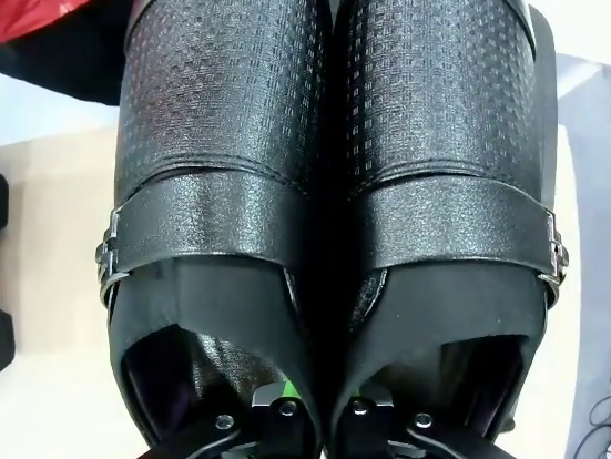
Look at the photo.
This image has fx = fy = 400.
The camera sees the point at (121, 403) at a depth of 27 centimetres.
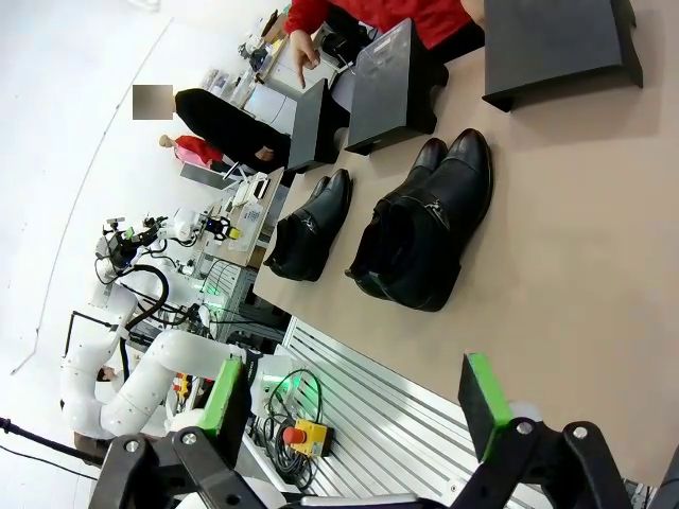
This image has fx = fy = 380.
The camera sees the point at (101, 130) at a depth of 357 centimetres.
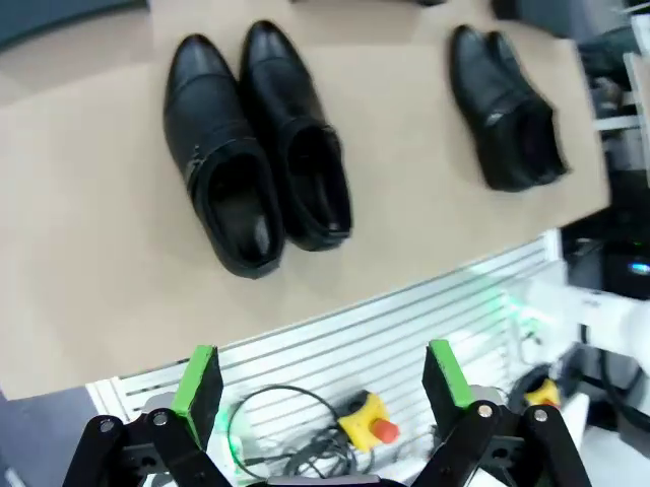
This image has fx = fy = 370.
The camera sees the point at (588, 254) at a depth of 187 centimetres.
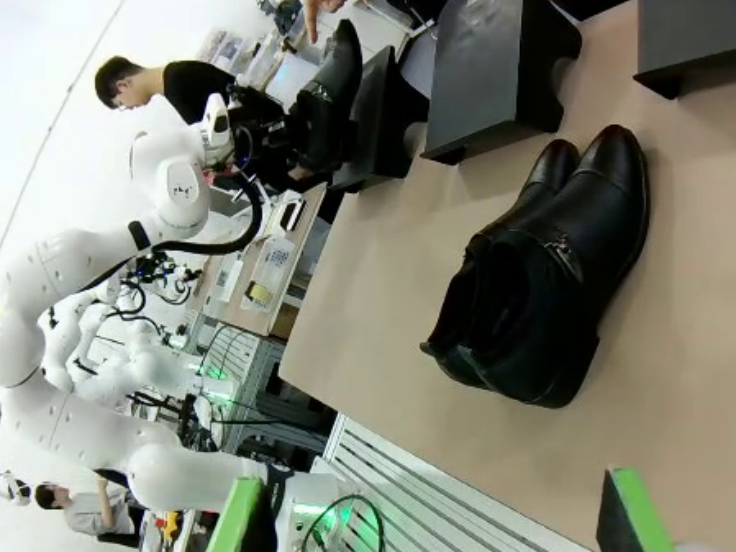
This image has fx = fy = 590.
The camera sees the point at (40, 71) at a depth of 388 centimetres.
